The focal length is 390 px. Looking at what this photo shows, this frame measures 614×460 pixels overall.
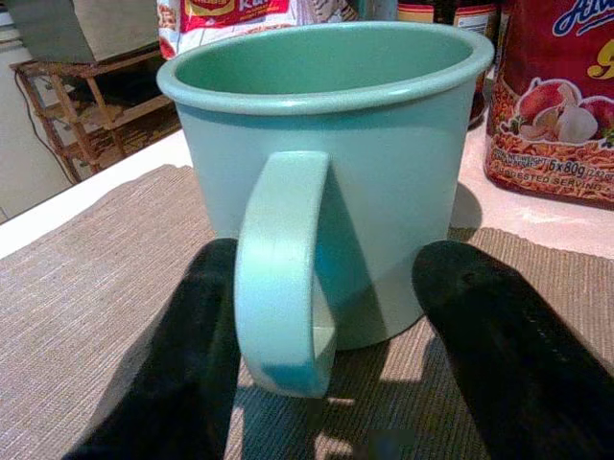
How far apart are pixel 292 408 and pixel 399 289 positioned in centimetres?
4.4

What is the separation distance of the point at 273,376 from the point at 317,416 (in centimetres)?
4.7

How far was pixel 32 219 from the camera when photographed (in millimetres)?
201

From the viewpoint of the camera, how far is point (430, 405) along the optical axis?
100 millimetres

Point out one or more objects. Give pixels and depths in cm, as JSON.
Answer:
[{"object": "mug", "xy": [326, 172], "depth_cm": 7.9}]

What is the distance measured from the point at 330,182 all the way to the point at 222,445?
0.06m

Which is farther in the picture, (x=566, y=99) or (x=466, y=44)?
(x=566, y=99)

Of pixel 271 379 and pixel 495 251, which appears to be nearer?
pixel 271 379

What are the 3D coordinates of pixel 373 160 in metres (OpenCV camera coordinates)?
(0.015, -0.014, 0.085)

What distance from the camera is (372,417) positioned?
9.9 centimetres

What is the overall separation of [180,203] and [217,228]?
79mm

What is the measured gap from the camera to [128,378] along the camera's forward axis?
61 millimetres

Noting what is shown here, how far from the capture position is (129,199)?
20.6cm

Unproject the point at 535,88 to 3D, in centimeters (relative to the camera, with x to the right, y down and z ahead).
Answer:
(9.0, -5.3, 15.2)

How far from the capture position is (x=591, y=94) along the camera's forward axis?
14.2 cm

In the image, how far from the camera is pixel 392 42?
5.49 inches

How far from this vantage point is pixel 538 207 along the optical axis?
0.548 feet

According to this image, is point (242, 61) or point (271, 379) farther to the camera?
point (242, 61)
